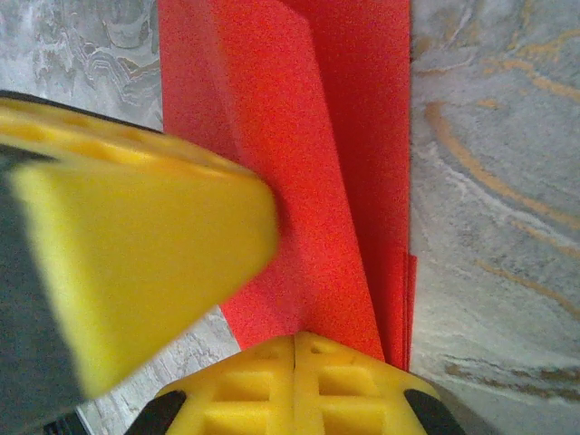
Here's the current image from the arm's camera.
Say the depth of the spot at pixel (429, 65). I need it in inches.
2.5
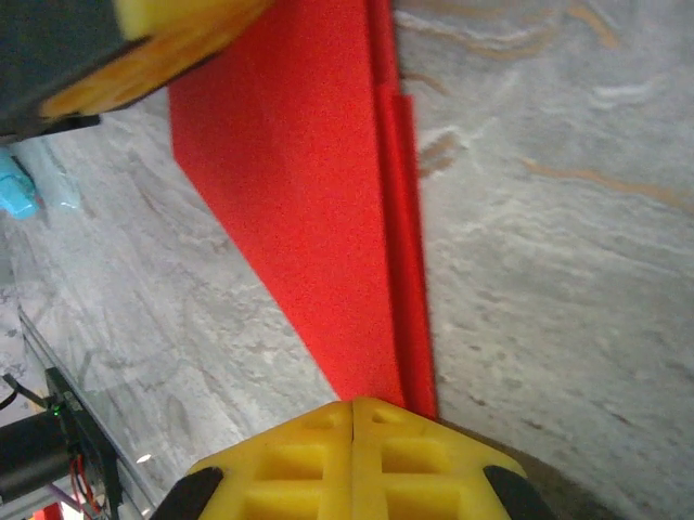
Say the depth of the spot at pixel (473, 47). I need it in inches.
2.7
